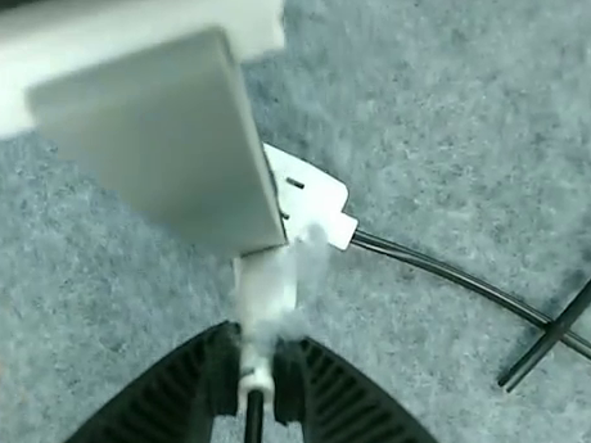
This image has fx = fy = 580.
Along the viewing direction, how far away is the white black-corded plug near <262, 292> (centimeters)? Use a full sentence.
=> The white black-corded plug near <262, 292> is at a depth of 13.1 centimeters.
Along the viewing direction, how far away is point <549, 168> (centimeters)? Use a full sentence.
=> Point <549, 168> is at a depth of 21.7 centimeters.
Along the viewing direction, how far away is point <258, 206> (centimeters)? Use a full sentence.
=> Point <258, 206> is at a depth of 10.9 centimeters.
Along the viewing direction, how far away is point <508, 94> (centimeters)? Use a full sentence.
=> Point <508, 94> is at a depth of 22.2 centimeters.
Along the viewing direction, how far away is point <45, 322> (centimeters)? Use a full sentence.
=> Point <45, 322> is at a depth of 20.5 centimeters.
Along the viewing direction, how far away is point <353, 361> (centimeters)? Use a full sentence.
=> Point <353, 361> is at a depth of 20.6 centimeters.
